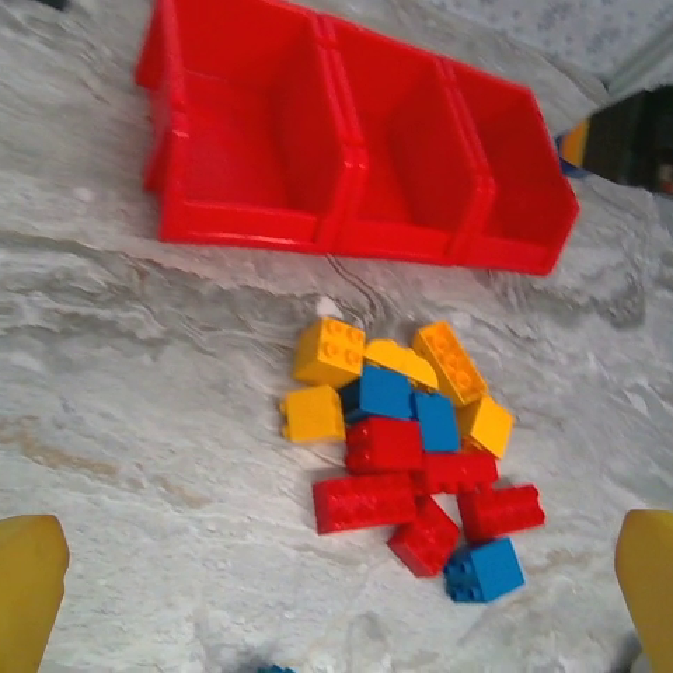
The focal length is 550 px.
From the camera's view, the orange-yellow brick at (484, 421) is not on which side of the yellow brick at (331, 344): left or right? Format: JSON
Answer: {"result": "left"}
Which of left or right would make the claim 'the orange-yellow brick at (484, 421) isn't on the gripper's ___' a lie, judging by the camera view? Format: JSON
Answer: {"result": "right"}
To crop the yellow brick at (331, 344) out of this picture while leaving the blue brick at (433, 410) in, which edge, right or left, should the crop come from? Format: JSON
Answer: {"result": "left"}
